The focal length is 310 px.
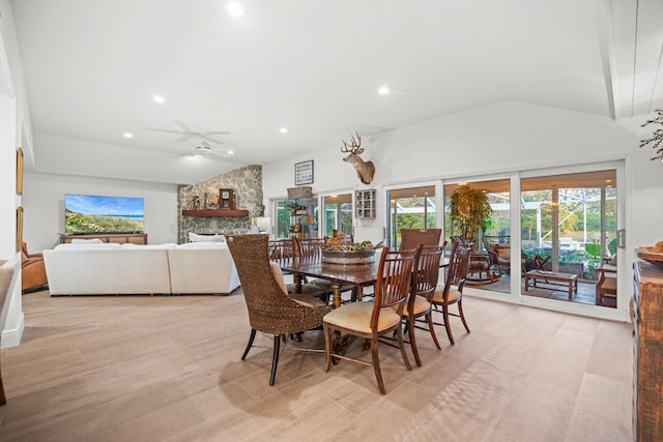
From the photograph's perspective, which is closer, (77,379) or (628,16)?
(628,16)

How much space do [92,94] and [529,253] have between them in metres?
6.43

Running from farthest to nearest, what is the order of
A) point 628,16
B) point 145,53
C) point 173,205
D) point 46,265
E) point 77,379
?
point 173,205 > point 46,265 > point 145,53 > point 77,379 > point 628,16

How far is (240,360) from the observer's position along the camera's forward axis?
2535mm

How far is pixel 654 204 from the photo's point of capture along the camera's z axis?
3.21 m

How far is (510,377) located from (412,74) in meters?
3.11

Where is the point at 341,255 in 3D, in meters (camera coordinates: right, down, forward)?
(0.09, 0.32, 2.87)

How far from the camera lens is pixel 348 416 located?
1.81 metres

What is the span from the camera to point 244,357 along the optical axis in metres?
2.55

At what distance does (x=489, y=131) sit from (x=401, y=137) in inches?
57.5

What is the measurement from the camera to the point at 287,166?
789 centimetres

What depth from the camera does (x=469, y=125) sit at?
15.0 feet

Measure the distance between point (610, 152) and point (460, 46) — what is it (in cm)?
222

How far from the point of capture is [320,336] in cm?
311

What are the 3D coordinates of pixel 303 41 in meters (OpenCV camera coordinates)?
(-0.27, -1.72, 2.93)

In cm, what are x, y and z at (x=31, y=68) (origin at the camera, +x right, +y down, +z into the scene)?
(-343, -174, 350)

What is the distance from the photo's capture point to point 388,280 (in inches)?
83.7

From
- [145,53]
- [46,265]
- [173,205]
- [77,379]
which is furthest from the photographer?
[173,205]

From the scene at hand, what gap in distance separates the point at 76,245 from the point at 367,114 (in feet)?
16.1

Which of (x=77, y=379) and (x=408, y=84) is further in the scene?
(x=408, y=84)

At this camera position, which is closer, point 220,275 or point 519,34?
point 519,34

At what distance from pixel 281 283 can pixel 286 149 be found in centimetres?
539

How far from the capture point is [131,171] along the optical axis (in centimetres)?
736
